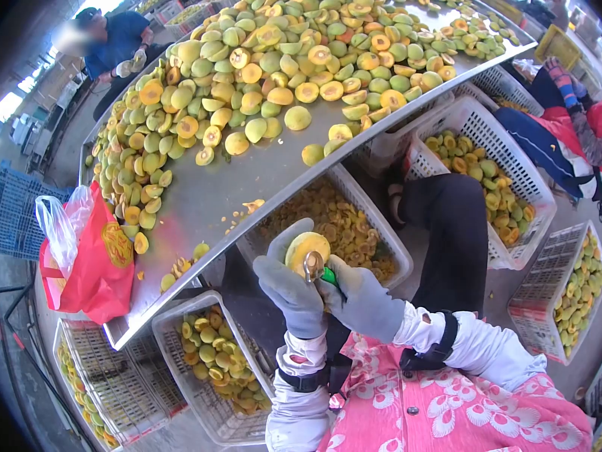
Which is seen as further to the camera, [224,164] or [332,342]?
[224,164]

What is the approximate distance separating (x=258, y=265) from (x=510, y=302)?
104.0cm

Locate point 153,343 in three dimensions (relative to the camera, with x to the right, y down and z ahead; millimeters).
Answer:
(-714, 540, 830)

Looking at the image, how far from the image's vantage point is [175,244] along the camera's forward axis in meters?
0.53

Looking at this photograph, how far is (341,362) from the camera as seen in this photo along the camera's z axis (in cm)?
29.4

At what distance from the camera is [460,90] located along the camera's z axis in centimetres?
65.4

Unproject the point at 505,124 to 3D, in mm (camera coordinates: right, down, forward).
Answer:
(690, -368, 505)

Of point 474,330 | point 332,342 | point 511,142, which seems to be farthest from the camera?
point 511,142

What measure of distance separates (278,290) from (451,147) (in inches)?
32.59

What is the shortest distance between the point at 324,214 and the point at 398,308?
1.650ft

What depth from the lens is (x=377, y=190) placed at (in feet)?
2.92

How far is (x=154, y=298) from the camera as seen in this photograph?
0.51m

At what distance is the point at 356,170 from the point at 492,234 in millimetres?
595

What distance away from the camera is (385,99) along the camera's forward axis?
457 millimetres

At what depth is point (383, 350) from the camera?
0.38m

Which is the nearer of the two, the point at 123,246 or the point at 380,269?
the point at 123,246

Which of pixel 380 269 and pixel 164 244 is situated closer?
pixel 164 244

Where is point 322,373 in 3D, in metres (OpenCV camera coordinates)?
(0.028, 0.215, 0.288)

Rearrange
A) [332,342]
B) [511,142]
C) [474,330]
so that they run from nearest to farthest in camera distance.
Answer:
[474,330] < [332,342] < [511,142]

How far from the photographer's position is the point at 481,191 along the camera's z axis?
326 mm

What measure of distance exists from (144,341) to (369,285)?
1.09m

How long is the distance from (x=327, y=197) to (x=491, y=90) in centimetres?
107.4

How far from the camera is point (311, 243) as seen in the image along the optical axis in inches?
10.16
